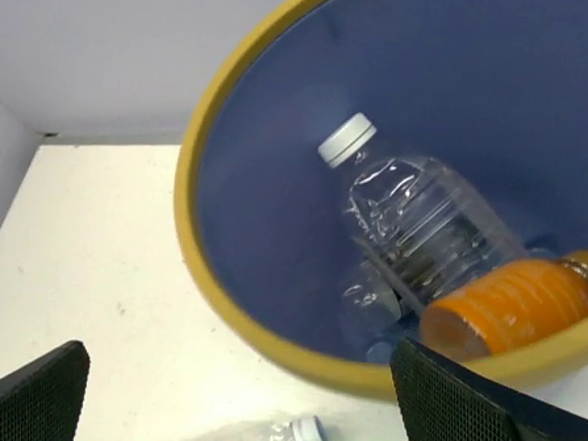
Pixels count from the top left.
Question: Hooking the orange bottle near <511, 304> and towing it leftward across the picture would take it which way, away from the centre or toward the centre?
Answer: toward the centre

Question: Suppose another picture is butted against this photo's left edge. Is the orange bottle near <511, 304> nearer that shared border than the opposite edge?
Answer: no

